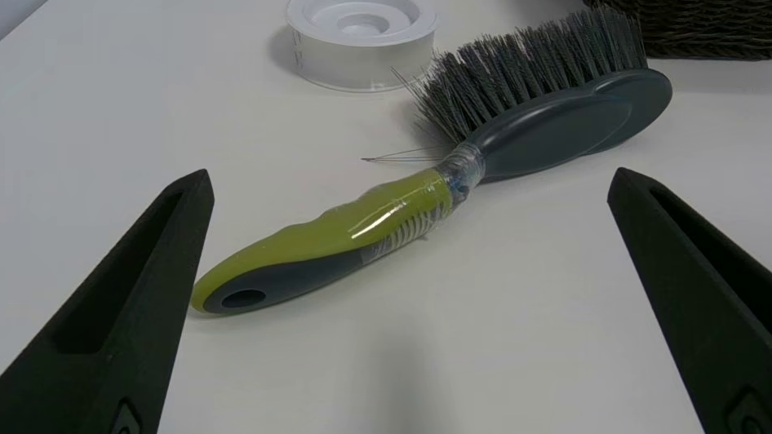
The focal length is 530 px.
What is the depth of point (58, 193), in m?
0.265
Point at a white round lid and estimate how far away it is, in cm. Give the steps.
Pixel: (361, 13)
Endpoints: (286, 13), (435, 13)
Size in pixels = 435 − 286 = 149 px
True size ≈ 10.0 cm
Depth = focal length × true size ÷ size in pixels = 530 × 10.0 ÷ 149 = 35.6 cm
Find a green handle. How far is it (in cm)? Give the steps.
Pixel: (317, 250)
Endpoints: (309, 222), (335, 279)
Size in pixels = √((335 − 309)² + (279 − 222)²) = 63 px
True size ≈ 2.5 cm
Depth = focal length × true size ÷ size in pixels = 530 × 2.5 ÷ 63 = 21.0 cm
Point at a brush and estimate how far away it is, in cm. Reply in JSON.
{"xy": [543, 93], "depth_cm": 27.4}
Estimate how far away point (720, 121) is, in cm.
32.7
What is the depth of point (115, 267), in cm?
8.8
